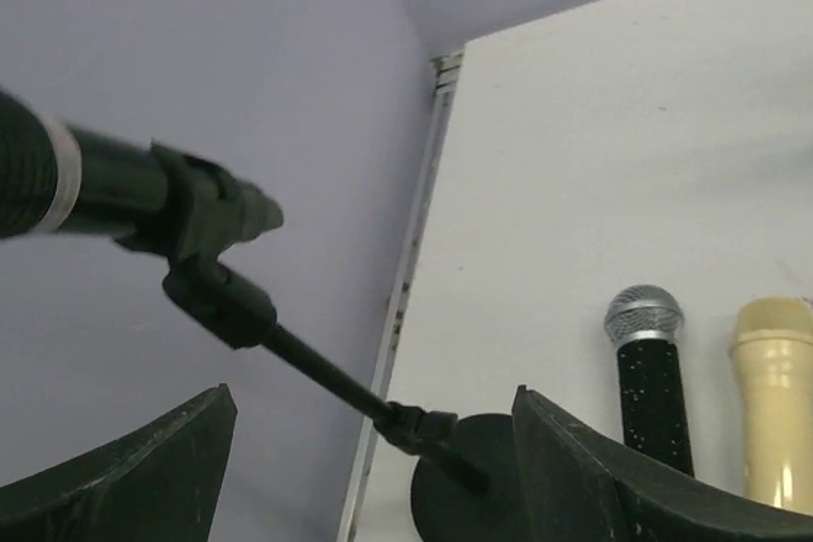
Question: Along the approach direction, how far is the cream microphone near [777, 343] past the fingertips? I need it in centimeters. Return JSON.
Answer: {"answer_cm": 12.5}

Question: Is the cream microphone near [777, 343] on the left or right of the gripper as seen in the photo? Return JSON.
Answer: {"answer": "right"}

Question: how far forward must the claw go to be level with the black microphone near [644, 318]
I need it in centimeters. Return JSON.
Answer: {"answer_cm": 16.6}

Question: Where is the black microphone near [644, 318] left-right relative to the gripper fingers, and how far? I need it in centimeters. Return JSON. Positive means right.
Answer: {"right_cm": 17.1}

